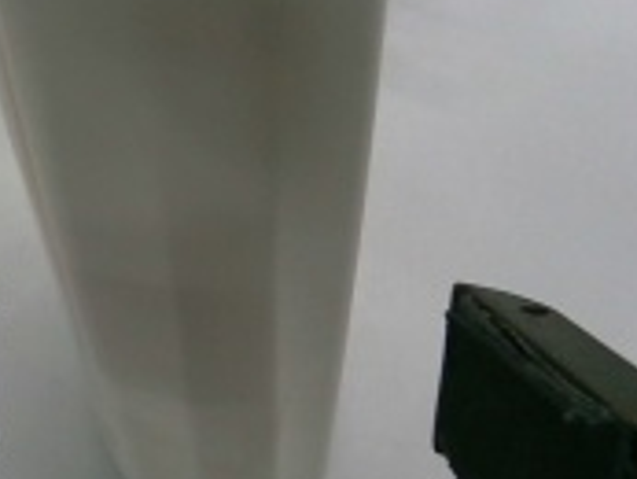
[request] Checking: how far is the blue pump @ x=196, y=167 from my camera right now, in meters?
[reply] 0.090m
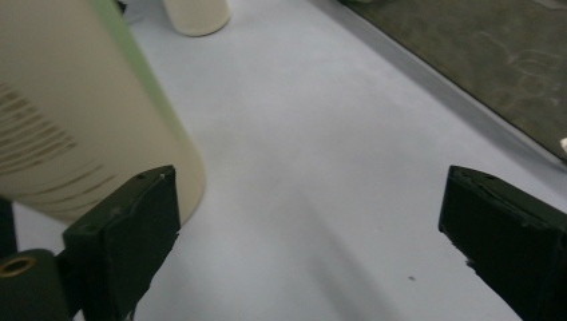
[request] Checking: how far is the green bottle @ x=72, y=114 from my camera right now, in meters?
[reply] 0.092m
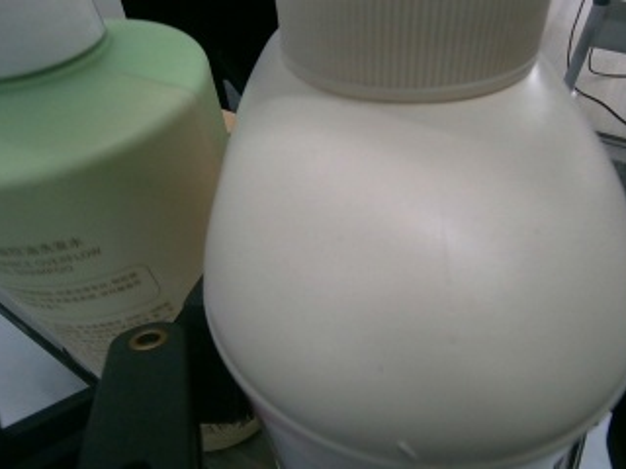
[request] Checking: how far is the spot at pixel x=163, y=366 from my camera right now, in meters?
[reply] 0.069m
